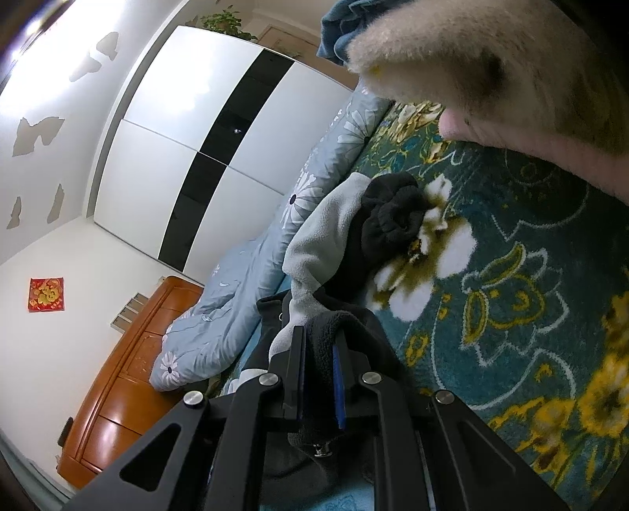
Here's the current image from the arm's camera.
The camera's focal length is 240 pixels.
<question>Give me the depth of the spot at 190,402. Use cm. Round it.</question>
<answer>Approximately 6 centimetres.</answer>
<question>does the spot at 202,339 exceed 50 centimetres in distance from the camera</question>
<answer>Yes.</answer>
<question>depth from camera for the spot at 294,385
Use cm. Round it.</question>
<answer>Maybe 8 centimetres.</answer>
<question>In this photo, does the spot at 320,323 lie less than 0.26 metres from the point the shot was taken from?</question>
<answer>Yes.</answer>
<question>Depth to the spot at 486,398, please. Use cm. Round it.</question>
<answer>Looks like 10 centimetres.</answer>
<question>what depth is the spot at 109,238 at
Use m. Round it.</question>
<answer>About 1.72 metres from the camera.</answer>
